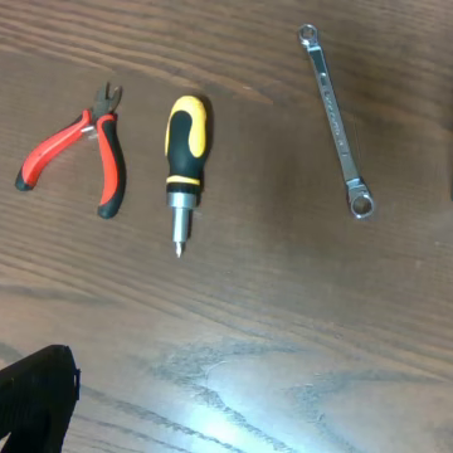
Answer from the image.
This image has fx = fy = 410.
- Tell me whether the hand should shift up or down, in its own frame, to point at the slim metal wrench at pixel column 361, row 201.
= down
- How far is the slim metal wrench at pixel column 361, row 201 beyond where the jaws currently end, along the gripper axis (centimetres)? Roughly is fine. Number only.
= 22
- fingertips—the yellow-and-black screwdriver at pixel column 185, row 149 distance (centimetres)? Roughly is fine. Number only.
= 23
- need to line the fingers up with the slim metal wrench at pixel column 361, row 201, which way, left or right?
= right
